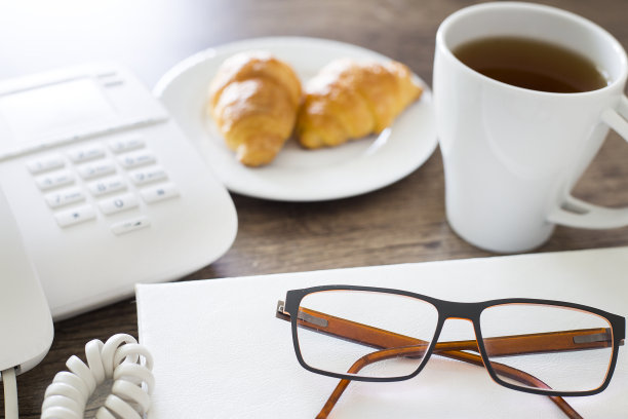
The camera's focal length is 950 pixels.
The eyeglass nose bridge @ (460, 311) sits 39.1 cm from the camera.
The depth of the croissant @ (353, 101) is 52.8 cm.
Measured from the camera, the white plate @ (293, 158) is 51.7 cm away.
